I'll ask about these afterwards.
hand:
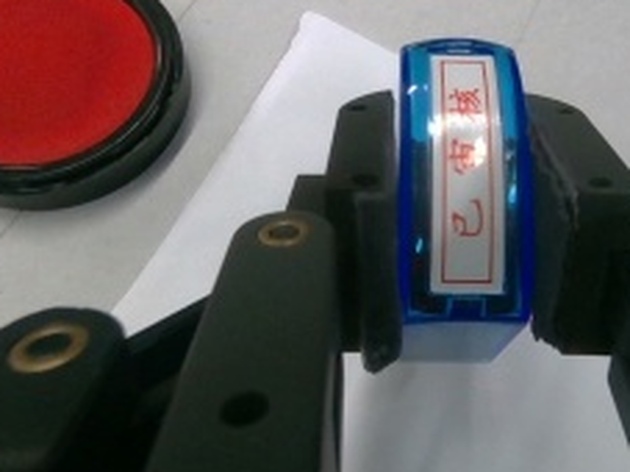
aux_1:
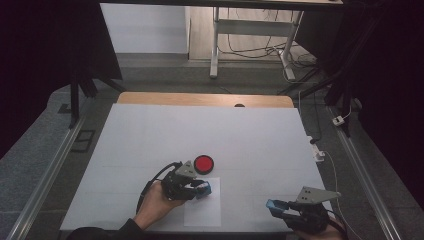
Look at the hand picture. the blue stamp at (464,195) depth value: 4 inches
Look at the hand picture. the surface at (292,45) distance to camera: 7 inches
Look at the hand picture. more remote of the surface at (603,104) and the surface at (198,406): the surface at (603,104)
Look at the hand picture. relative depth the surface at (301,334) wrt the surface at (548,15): -5 inches
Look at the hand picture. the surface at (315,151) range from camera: 6 inches
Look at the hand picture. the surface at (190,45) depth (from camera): 7 inches
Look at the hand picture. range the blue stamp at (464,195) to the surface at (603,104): 4 inches
